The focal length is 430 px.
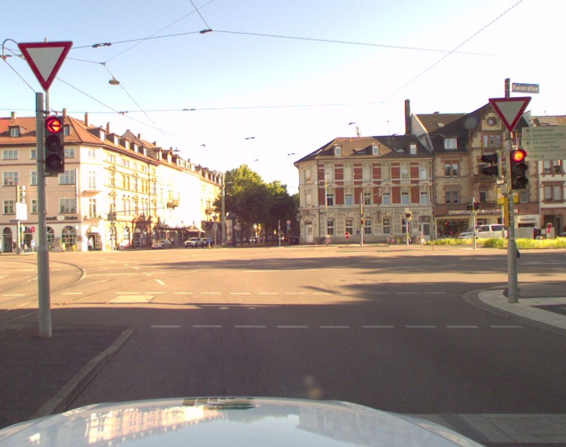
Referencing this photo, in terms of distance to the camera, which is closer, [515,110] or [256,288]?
[515,110]

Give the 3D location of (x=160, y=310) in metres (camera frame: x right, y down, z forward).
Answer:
(-2.38, 1.64, 8.00)

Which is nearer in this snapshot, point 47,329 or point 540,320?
point 47,329

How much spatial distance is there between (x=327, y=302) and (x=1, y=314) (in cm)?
656

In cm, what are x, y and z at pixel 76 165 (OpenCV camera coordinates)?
(-2760, -761, 5435)

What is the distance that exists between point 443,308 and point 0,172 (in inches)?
2378

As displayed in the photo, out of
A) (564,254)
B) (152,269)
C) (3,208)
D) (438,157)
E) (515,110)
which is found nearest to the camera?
(515,110)

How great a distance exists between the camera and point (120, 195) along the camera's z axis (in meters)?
61.2

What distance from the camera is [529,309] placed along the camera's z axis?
29.6ft

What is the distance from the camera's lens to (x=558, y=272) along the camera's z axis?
16.4 m

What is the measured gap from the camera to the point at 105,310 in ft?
25.5

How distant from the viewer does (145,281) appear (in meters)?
13.0

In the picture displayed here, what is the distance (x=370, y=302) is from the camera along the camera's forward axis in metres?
9.67

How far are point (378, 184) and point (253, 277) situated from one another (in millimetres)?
48300

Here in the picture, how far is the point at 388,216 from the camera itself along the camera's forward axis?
199 ft

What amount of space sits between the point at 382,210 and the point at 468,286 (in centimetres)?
4816

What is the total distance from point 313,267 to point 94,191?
45.7 metres

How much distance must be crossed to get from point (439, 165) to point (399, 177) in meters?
5.38

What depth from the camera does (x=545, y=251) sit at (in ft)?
91.6

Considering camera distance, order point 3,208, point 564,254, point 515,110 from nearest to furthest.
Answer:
point 515,110 → point 564,254 → point 3,208

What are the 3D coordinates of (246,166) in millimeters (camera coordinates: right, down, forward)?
(-6320, -9038, 70486)

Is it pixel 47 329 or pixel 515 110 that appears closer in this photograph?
pixel 47 329

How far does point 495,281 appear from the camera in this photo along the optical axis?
45.6 ft
